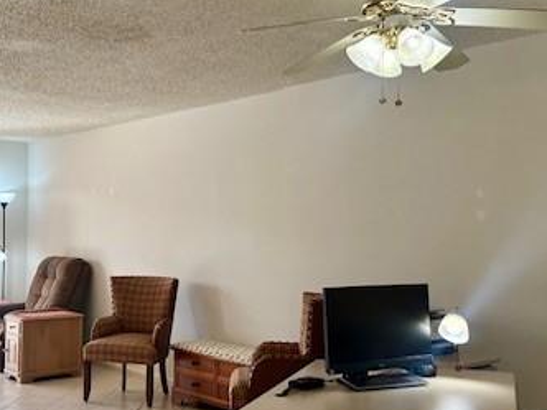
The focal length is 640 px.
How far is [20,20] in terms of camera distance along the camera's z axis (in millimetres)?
3090

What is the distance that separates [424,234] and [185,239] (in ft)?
7.68

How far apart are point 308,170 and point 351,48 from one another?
236 centimetres

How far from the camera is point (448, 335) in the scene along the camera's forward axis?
3.24m

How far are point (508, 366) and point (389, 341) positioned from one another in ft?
3.61

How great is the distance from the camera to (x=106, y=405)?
5092mm

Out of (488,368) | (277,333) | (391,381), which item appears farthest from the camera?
(277,333)

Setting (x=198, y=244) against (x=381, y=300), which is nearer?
(x=381, y=300)

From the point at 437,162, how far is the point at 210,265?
2210 mm

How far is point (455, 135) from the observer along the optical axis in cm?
405

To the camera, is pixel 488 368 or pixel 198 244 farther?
pixel 198 244

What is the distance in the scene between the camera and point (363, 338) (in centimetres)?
296

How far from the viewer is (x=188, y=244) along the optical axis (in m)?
5.70

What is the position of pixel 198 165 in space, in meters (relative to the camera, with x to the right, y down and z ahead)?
(-0.67, -0.35, 5.64)

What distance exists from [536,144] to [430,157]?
628 millimetres

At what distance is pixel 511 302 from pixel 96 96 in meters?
3.28

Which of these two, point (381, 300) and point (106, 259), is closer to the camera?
point (381, 300)

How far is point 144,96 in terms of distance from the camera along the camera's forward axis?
198 inches

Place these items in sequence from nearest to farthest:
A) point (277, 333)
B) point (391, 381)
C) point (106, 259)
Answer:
point (391, 381) < point (277, 333) < point (106, 259)

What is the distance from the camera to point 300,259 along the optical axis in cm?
481

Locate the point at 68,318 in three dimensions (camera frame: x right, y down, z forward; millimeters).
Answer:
(-2058, 1143, 6172)

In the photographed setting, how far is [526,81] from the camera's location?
377cm

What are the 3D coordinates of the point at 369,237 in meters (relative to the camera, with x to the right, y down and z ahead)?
(0.63, 0.23, 4.45)
